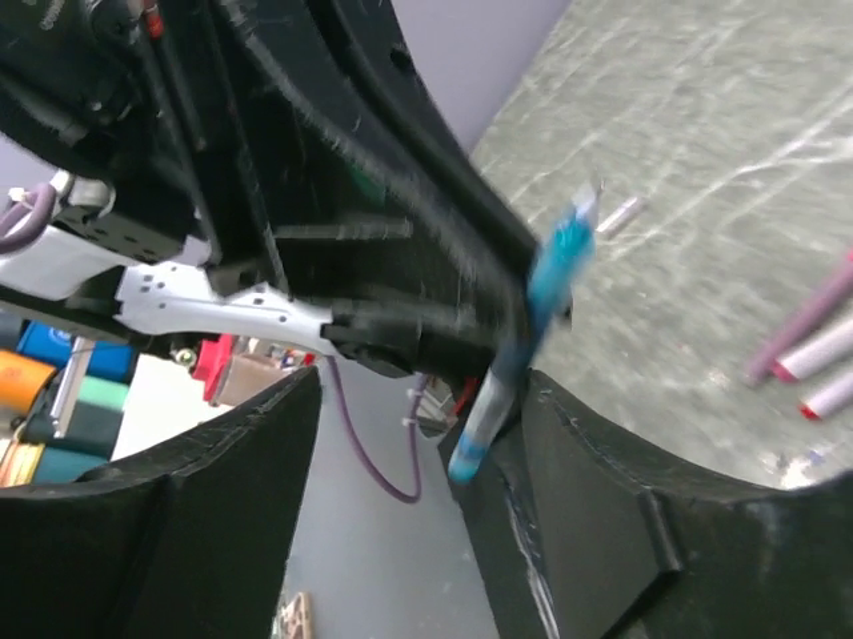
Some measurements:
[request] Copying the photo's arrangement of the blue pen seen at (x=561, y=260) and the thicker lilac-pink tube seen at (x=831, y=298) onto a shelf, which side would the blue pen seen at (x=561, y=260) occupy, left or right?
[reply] left
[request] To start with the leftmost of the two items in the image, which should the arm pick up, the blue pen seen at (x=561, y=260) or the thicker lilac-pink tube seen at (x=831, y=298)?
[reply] the blue pen
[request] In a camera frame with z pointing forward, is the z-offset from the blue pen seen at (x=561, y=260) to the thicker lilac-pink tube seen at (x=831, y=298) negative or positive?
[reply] positive
